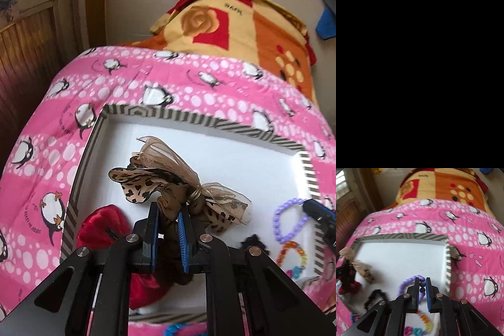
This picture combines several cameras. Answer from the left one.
Q1. Depth to the red scrunchie at [103, 226], please. [centimeters] Roughly is fine. Write numbers in words.
A1. thirteen centimetres

Q2. What's the range from the camera to the brown leopard-print bow scrunchie at [169, 179] (centimeters)? Roughly is fine. Write numbers in words.
A2. thirteen centimetres

Q3. If I'm looking through this camera, how far away is the spot at [153, 295] (centimeters)? Roughly is fine. Write numbers in words.
A3. ten centimetres

Q4. Which lies at the greater depth: the spot at [234, 76] or the spot at [275, 217]?
A4. the spot at [234, 76]

